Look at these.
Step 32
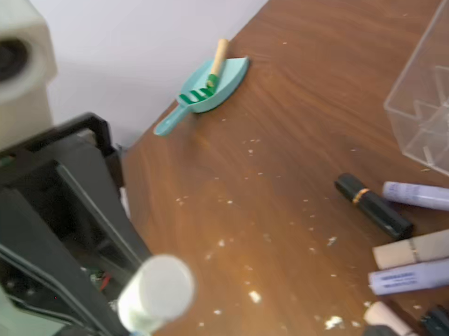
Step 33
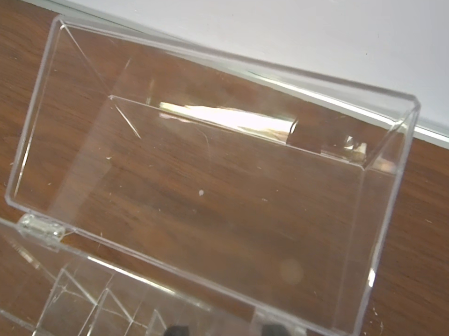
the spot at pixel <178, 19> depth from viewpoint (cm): 41.7
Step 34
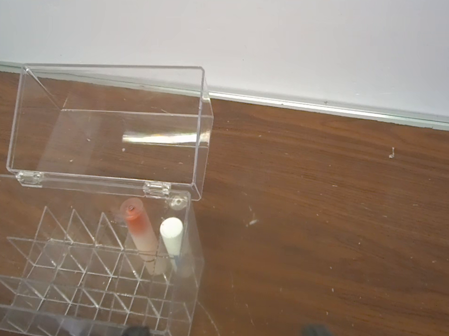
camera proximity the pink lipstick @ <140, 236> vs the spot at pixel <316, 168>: pink lipstick @ <140, 236>
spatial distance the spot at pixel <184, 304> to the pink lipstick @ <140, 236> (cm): 6.7
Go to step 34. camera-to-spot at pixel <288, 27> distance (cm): 43.0
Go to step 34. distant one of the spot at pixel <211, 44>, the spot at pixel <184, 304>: spot at pixel <211, 44>
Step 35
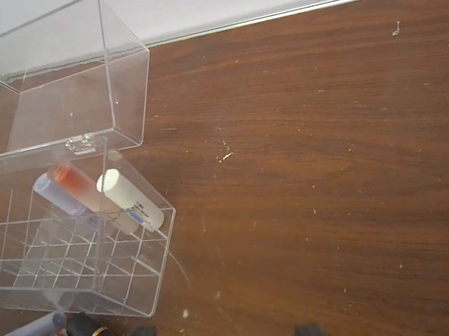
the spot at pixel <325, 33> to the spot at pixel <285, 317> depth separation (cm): 13.6
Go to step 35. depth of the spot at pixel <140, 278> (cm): 26.7
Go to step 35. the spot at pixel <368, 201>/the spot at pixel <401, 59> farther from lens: spot at pixel <401, 59>
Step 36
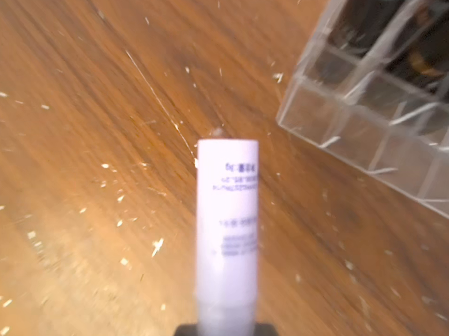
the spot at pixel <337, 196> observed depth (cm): 19.2
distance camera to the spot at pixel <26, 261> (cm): 18.5
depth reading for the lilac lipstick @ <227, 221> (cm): 9.2
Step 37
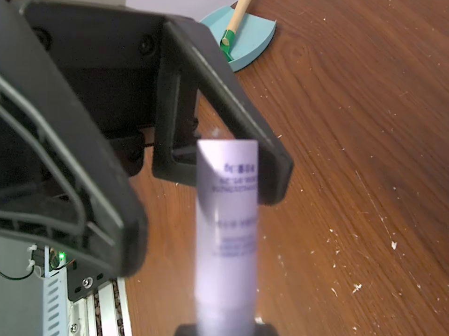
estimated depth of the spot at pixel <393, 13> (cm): 43.6
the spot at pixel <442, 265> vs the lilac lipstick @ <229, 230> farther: spot at pixel <442, 265>
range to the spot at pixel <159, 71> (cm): 13.9
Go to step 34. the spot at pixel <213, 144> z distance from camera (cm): 44.5
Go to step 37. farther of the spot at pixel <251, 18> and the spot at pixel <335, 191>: spot at pixel <251, 18>
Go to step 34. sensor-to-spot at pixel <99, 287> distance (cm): 31.1
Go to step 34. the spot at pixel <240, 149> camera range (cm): 43.5
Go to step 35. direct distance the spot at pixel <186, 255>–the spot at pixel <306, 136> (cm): 14.3
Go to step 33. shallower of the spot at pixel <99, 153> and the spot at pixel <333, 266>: spot at pixel <333, 266>
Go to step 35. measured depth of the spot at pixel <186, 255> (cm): 26.5
